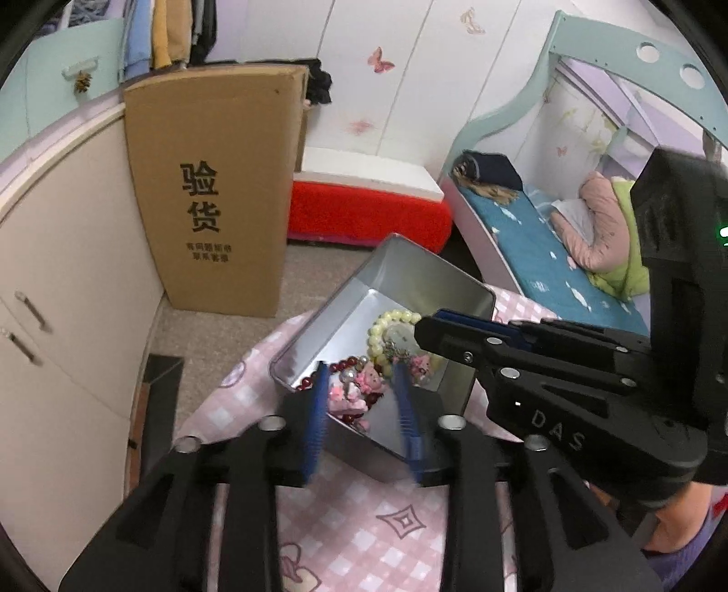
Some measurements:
The camera is separated from the spot at (450, 189) by 128.9 cm.
Behind the spot at (267, 206), at a greater camera distance, sits the spot at (310, 138), by 49.3 cm.
The estimated depth of the spot at (318, 385) from the camera is 10.1 cm.
From the lens, the spot at (380, 79) is about 96.3 cm away.
Looking through the camera, the spot at (399, 306) is about 25.3 cm away.
The spot at (399, 306) and the spot at (310, 138) sit about 124.1 cm from each other.
The distance from the camera to the spot at (500, 148) is 125.0 cm.
Taking depth into account, the spot at (450, 189) and the spot at (500, 148) are 43.2 cm apart.
